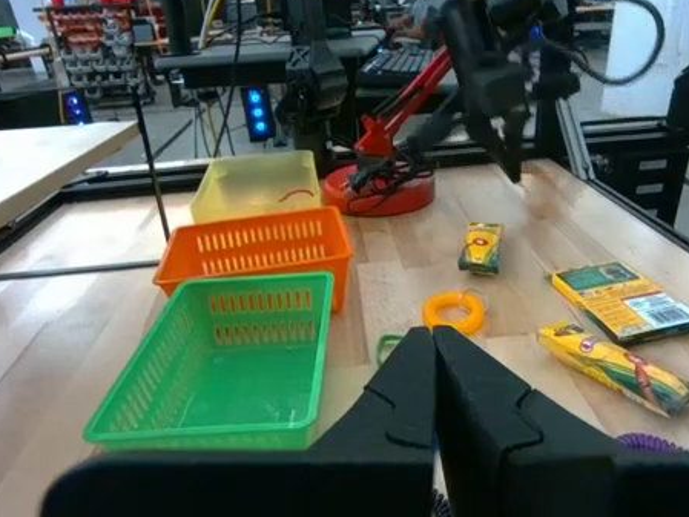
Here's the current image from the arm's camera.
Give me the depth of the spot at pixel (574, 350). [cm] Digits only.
31.6
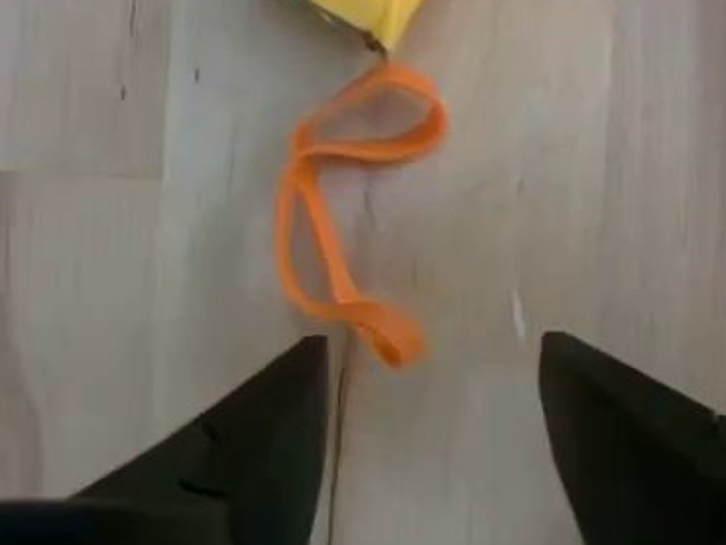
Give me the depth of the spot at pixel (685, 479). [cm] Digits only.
6.7
